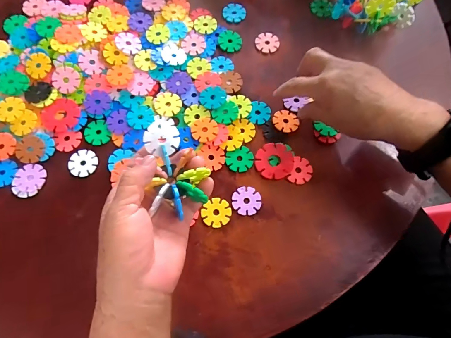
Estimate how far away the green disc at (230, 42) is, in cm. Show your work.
Edges: (217, 41), (242, 41)
Actual size ≈ 3.3 cm
Size in pixels = 242 − 217 = 25 px
Focal length ≈ 310 px
Distance from the camera = focal length × actual size ÷ size in pixels = 310 × 3.3 ÷ 25 = 40.9 cm
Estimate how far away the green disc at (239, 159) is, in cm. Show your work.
Edges: (225, 159), (254, 159)
Actual size ≈ 3.3 cm
Size in pixels = 254 − 225 = 29 px
Distance from the camera = focal length × actual size ÷ size in pixels = 310 × 3.3 ÷ 29 = 35.3 cm
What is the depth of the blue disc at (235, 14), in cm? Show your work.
Edges: (222, 13), (246, 13)
Actual size ≈ 3.4 cm
Size in pixels = 246 − 222 = 24 px
Distance from the camera = focal length × actual size ÷ size in pixels = 310 × 3.4 ÷ 24 = 43.9 cm
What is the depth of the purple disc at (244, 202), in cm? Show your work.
Edges: (231, 202), (262, 202)
Actual size ≈ 3.4 cm
Size in pixels = 262 − 231 = 31 px
Distance from the camera = focal length × actual size ÷ size in pixels = 310 × 3.4 ÷ 31 = 34.0 cm
